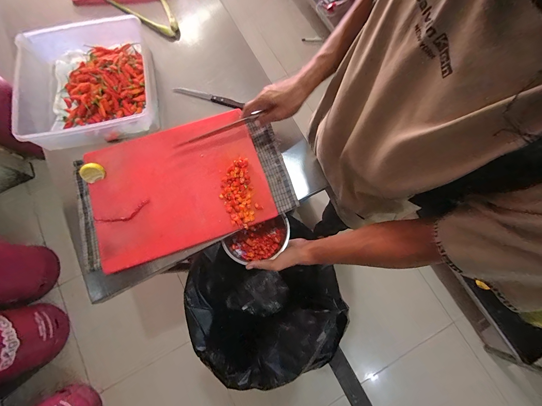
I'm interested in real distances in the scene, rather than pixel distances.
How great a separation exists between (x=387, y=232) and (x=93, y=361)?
1.378 m

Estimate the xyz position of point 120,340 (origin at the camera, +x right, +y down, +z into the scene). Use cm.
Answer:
(-71.9, 65.6, 113.0)

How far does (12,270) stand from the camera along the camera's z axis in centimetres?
101.0

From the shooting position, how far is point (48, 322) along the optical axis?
3.536ft

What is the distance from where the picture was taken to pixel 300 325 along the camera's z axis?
762mm

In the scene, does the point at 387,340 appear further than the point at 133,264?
Yes

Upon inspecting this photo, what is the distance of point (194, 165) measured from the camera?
55.4 centimetres

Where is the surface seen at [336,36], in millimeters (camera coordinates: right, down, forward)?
(114, -291, 415)

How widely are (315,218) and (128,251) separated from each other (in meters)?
0.900

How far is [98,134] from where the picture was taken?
559 mm

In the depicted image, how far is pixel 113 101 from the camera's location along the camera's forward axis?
0.569 meters

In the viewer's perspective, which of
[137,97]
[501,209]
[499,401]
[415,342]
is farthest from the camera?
[415,342]

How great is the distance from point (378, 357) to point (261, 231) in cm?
121.2

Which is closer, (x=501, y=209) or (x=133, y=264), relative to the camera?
(x=501, y=209)

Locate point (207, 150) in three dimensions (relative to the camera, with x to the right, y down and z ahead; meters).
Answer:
(-0.152, -0.124, 0.562)

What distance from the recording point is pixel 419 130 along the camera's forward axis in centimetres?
24.0

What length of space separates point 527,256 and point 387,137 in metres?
0.174

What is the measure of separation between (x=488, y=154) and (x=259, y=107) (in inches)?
15.32

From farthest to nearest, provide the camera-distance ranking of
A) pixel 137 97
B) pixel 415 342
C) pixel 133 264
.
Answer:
pixel 415 342 → pixel 137 97 → pixel 133 264

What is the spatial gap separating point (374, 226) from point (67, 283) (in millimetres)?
1531

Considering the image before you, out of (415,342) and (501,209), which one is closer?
(501,209)

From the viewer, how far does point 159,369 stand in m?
1.206

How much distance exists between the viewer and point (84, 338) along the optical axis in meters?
1.066
